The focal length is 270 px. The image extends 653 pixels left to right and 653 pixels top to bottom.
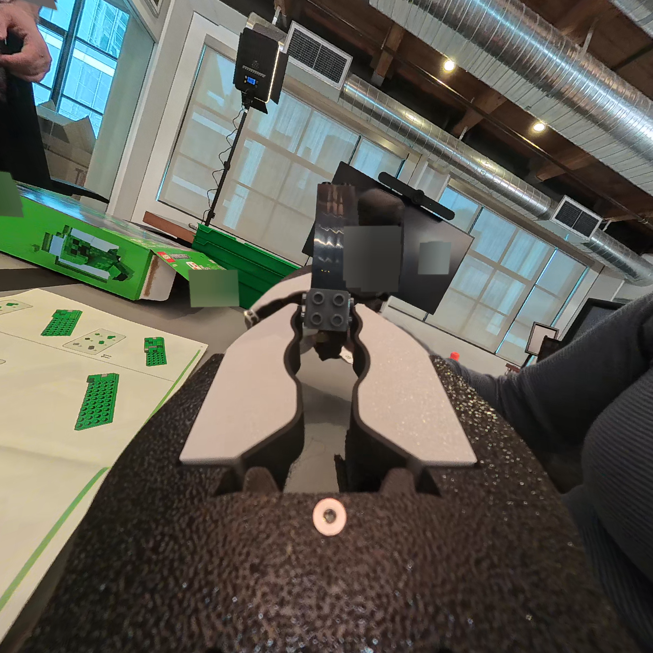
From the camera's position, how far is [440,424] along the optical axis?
0.233 feet

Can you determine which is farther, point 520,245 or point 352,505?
point 520,245

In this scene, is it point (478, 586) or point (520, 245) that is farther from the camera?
point (520, 245)

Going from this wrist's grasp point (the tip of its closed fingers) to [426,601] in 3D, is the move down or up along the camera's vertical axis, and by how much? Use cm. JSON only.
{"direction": "down", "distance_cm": 5.0}

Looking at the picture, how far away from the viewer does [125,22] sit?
10.800 feet

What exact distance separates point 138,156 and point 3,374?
450.6 centimetres

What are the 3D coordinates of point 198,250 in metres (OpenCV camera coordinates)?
(-0.273, -0.161, 0.582)

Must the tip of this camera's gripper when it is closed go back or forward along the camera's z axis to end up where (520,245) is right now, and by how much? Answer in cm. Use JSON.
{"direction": "forward", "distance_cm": 437.3}

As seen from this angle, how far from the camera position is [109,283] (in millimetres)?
362

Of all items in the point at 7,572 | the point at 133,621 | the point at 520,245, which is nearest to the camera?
the point at 133,621

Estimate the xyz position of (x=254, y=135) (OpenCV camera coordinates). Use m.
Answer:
(-1.005, -2.673, 3.828)

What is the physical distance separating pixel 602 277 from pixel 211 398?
639.4 cm

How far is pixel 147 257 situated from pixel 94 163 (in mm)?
4290

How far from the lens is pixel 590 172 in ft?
10.577

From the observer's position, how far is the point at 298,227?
417.0 cm

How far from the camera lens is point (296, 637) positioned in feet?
0.123

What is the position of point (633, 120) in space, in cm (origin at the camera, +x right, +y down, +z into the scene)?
(232.0, -155.4, 207.1)

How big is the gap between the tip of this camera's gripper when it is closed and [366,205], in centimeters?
15.1

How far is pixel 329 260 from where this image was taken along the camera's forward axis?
115mm

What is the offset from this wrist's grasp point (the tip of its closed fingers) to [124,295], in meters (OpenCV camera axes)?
(-0.272, -0.033, 0.224)

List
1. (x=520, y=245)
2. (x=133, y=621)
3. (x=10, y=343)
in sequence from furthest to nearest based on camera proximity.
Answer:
1. (x=520, y=245)
2. (x=10, y=343)
3. (x=133, y=621)

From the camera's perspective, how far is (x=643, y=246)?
13.084 feet

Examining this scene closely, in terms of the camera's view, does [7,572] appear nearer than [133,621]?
No

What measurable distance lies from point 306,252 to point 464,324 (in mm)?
3306

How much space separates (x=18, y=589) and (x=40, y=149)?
1186mm

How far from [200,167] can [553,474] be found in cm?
469.7

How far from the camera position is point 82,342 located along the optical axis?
23.9 centimetres
